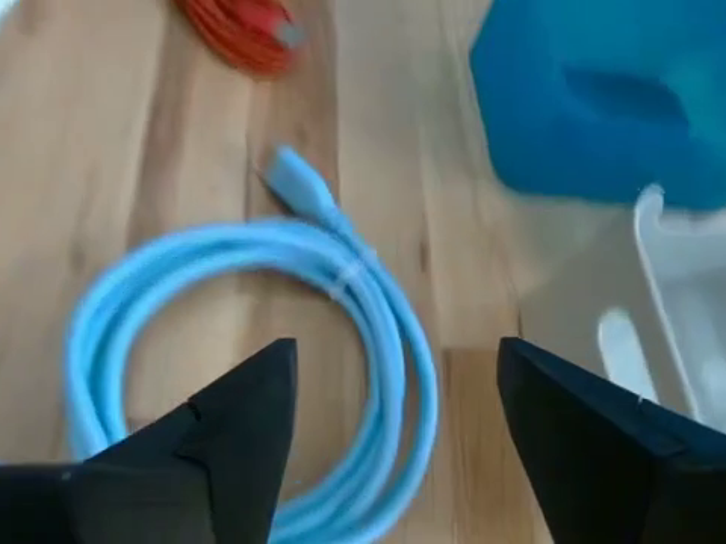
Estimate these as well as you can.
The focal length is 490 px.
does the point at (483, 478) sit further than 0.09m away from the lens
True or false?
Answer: true
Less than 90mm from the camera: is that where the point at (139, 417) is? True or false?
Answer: false
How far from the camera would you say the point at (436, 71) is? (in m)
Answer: 0.281m
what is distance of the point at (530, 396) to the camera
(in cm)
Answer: 8.9cm
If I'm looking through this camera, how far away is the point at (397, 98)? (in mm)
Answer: 263mm
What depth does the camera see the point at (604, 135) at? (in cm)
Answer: 20.5cm
